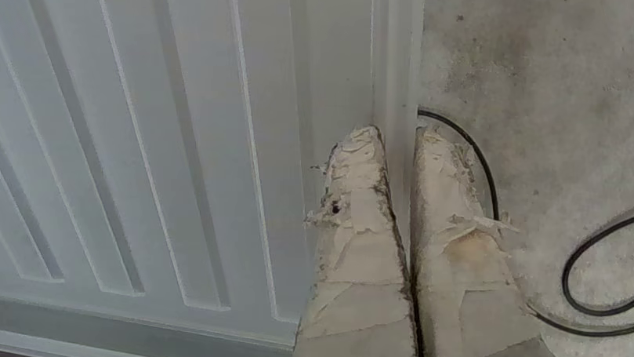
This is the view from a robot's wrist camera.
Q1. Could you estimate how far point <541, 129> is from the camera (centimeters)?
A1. 55.6 centimeters

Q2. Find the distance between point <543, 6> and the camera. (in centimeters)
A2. 55.3 centimeters

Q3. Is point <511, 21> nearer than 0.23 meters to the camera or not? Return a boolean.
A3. false

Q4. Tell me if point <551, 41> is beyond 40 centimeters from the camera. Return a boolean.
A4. true

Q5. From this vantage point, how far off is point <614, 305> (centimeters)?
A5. 55.1 centimeters

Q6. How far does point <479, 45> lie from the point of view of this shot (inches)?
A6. 22.2 inches

